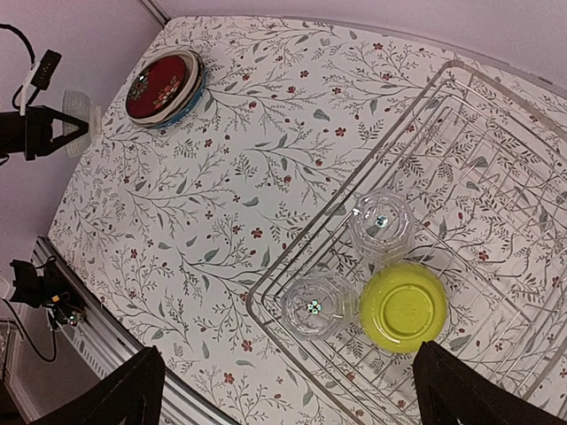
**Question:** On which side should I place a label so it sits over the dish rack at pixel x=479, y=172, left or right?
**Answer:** right

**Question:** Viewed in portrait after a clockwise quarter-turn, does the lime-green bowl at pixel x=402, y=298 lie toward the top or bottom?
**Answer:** bottom

